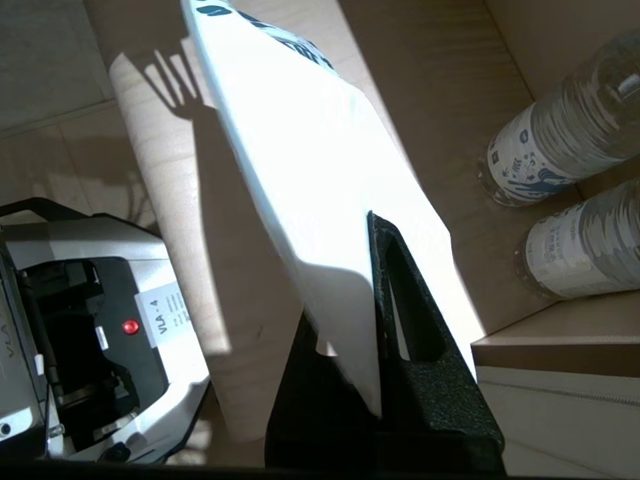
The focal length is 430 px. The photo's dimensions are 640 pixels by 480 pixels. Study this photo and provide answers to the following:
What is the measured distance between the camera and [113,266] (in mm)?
803

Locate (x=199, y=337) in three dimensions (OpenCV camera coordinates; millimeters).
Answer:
(-90, 72, 321)

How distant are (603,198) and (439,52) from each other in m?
0.20

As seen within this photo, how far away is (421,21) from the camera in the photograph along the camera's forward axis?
407mm

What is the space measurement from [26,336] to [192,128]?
0.933 ft

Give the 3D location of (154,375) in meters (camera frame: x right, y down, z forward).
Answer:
(-0.297, 0.243, 0.771)

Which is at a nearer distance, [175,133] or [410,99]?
[175,133]

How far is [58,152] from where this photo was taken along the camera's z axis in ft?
3.60

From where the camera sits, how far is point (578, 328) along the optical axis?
261mm

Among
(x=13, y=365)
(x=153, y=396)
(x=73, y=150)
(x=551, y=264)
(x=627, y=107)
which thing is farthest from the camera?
(x=73, y=150)

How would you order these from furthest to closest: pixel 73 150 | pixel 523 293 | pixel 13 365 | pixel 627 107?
pixel 73 150 > pixel 13 365 > pixel 523 293 > pixel 627 107

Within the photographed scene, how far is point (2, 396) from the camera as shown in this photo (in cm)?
35.3

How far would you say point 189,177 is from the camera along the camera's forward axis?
0.33m

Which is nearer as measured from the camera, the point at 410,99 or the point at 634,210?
the point at 634,210

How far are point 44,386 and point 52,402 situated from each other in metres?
0.03

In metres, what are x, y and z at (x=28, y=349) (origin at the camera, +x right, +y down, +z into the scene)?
(-0.291, 0.109, 0.427)

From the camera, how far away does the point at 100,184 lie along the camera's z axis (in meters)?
1.09

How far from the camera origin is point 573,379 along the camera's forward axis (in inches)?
9.48

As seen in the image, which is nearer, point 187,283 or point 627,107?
point 627,107

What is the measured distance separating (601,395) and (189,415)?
2.323ft

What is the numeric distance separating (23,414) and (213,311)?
0.23 meters

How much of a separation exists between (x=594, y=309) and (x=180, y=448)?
2.388 ft

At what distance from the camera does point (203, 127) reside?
34.2cm
